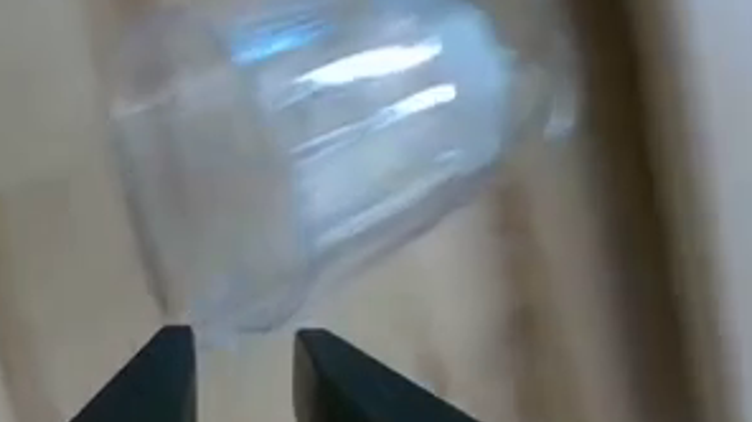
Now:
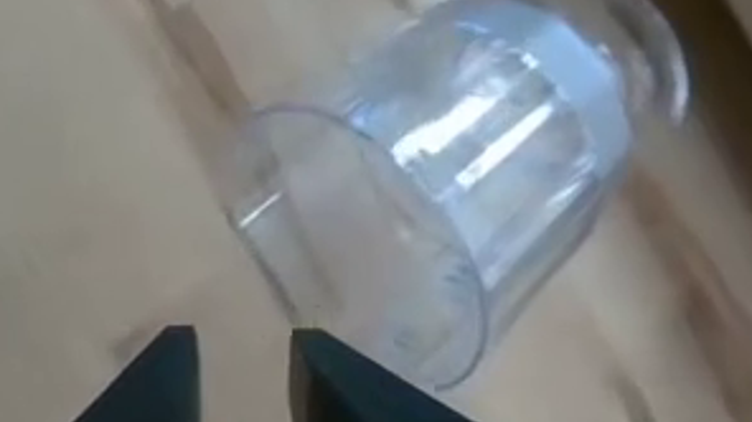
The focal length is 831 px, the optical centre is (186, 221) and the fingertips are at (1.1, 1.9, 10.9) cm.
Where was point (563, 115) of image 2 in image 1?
[449, 106]
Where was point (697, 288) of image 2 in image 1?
[528, 306]
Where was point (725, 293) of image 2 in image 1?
[552, 315]
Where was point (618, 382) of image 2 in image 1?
[432, 365]
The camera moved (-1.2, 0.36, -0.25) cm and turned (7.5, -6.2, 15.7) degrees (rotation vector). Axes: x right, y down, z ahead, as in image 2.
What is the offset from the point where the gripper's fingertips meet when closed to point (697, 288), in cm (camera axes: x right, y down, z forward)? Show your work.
In image 1: (528, 306)
Lens distortion: small, but the point shifts too little to triangulate reliably
Depth by eye ~ 25.9 cm
Right of the camera ~ 16.1 cm
Down from the camera ~ 2.1 cm
Offset = (right, down, depth) - fingertips = (16.1, 2.1, 25.9) - (1.1, 1.9, 10.9) = (15.0, 0.2, 15.0) cm
Between the fingers? no
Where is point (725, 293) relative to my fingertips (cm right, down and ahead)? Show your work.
In image 1: (552, 315)
Lens distortion: small, but the point shifts too little to triangulate reliably
Depth by eye ~ 26.3 cm
Right of the camera ~ 17.3 cm
Down from the camera ~ 2.3 cm
Offset = (right, down, depth) - fingertips = (17.3, 2.3, 26.3) - (1.1, 1.9, 10.9) = (16.2, 0.4, 15.4) cm
Between the fingers? no
